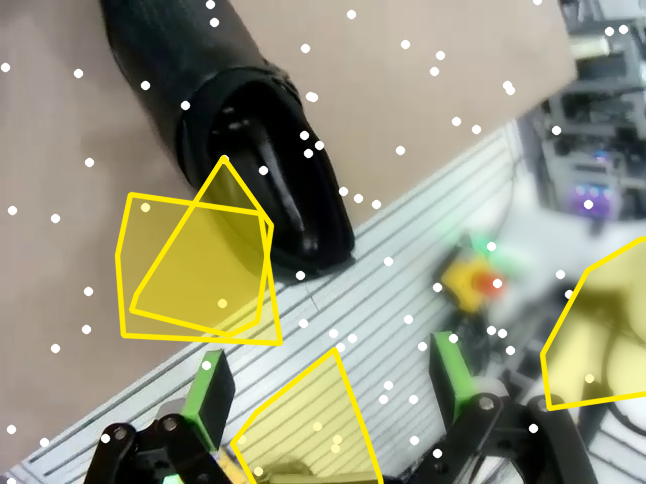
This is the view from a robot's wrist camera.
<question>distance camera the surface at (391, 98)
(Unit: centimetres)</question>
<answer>31.5 cm</answer>
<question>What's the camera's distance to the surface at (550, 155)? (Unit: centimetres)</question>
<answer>214.4 cm</answer>
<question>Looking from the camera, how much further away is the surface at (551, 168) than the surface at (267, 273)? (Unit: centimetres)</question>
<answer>202.5 cm</answer>
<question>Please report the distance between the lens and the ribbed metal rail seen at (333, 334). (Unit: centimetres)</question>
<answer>51.3 cm</answer>
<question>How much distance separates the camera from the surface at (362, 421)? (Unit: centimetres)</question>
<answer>59.0 cm</answer>
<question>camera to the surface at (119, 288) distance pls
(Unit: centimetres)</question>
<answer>23.1 cm</answer>
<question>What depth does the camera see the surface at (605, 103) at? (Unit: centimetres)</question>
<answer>178.6 cm</answer>
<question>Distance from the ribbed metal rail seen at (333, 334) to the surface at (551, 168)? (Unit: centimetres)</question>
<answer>244.9 cm</answer>
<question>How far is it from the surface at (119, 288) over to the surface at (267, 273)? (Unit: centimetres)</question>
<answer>11.7 cm</answer>
